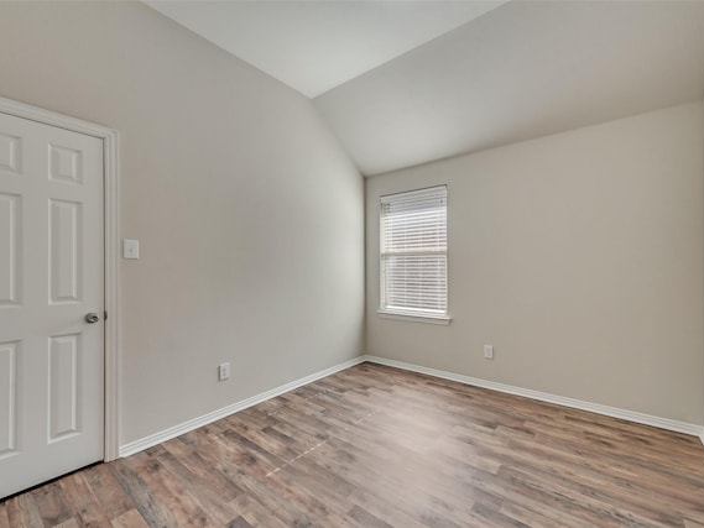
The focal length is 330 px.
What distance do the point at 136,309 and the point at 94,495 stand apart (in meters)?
0.99

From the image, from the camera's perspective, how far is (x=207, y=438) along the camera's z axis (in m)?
2.27

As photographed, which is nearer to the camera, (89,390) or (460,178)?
(89,390)

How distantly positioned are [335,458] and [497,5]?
302 cm

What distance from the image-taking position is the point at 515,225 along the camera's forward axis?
2.98 metres

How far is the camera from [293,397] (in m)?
2.96

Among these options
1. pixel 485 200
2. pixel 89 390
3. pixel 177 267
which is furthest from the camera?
pixel 485 200

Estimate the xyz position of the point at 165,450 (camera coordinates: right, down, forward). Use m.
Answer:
(-1.19, 1.19, 2.11)

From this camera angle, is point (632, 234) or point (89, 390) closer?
point (89, 390)

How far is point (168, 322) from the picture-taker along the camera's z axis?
2.29m

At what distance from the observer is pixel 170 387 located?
7.53ft

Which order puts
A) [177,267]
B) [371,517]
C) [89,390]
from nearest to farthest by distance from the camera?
[371,517] → [89,390] → [177,267]

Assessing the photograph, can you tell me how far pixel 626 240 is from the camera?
8.10 feet

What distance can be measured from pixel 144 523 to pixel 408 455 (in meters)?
1.40

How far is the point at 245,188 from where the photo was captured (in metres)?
2.74

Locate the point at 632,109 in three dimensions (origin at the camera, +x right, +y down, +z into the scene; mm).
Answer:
(2067, -1138, 2408)

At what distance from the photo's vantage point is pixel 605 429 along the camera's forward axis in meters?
2.32

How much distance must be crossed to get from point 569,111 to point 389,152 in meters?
1.64

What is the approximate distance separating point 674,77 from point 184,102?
10.9 ft

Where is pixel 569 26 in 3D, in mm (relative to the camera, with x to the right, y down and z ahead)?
(1385, -1510, 2084)

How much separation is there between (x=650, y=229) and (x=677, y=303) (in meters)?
0.55

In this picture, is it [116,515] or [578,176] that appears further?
[578,176]

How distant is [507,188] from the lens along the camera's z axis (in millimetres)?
3025
